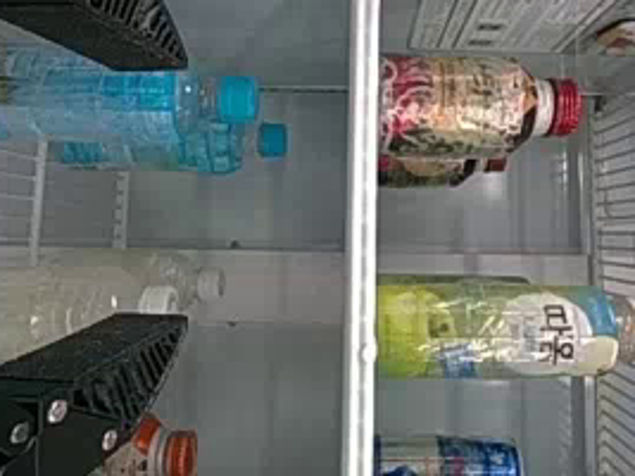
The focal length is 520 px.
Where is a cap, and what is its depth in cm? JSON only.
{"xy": [239, 101], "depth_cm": 32.9}
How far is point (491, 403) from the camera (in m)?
0.63
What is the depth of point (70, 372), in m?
0.12
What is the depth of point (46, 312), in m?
0.33
